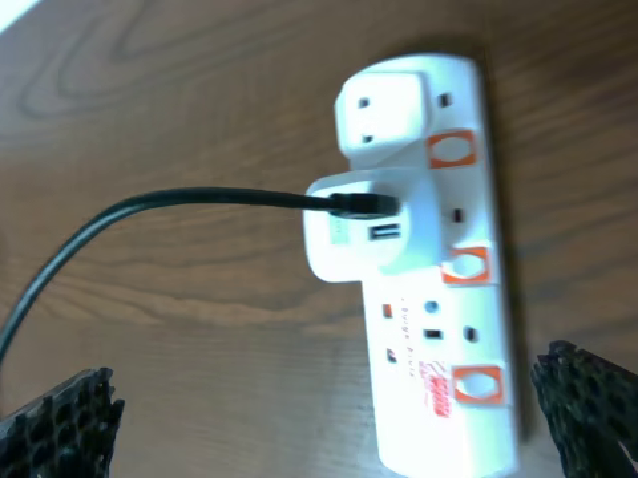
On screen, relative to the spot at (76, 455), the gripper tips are higher.
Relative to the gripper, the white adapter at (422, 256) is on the right.
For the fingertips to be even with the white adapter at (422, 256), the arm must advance 8.8 cm.
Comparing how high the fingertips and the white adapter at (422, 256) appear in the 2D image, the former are lower.
